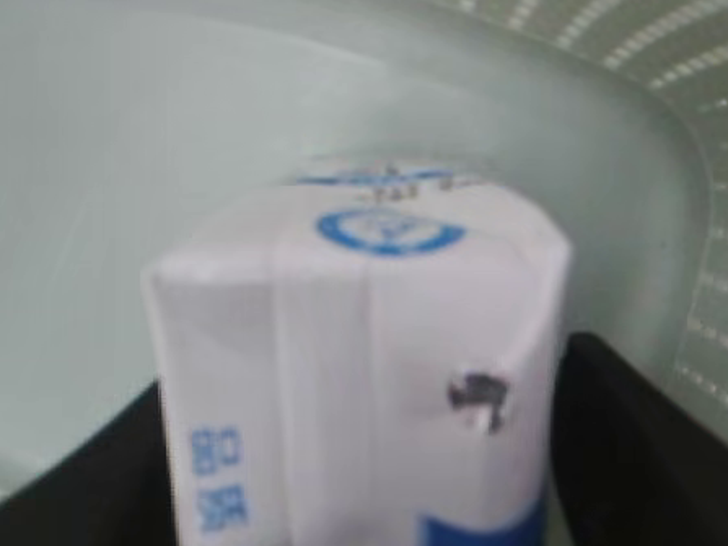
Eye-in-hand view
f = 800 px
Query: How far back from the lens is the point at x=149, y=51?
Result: about 6.7 in
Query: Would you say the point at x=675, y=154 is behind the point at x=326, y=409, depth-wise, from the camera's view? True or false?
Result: true
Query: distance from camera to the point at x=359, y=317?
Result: about 2.9 in
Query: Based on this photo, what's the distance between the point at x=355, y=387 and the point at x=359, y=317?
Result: about 0.3 in
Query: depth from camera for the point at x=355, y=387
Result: about 3.0 in
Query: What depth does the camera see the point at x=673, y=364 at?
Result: about 6.8 in
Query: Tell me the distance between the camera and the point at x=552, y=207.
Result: about 6.6 in
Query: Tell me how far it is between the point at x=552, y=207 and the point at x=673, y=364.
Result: about 1.7 in
